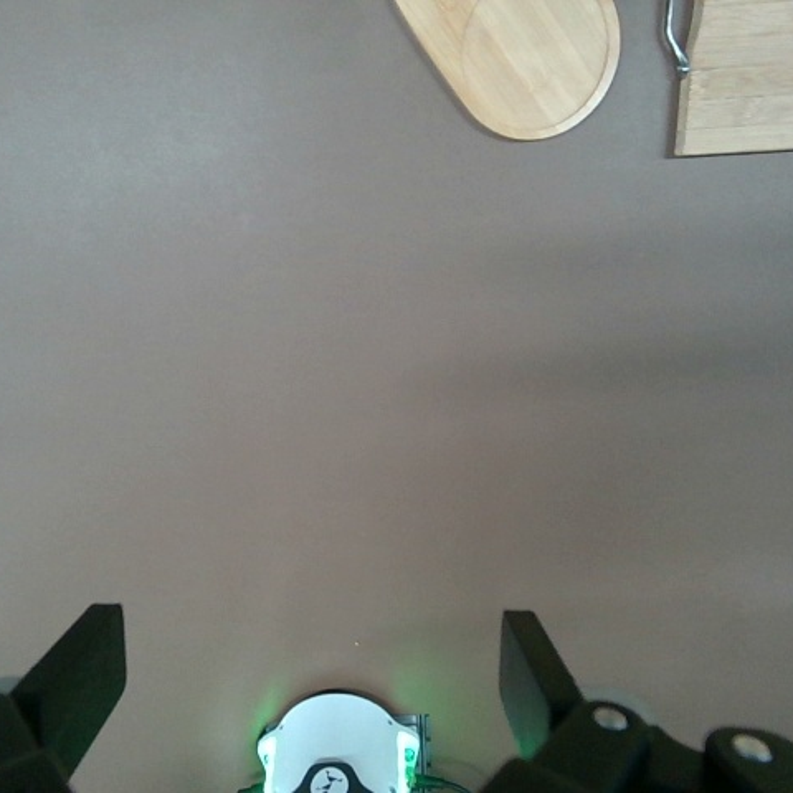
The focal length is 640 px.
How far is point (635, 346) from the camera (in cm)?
60.4
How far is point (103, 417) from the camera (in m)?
0.632
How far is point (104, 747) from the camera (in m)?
0.763
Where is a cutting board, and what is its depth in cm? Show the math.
Pixel: (531, 65)
Edges: (438, 70), (615, 70)
Apparent size = 615 − 438 = 177 px
Real size ≈ 14.5 cm
Depth = focal length × real size ÷ apparent size = 640 × 14.5 ÷ 177 = 52.4 cm
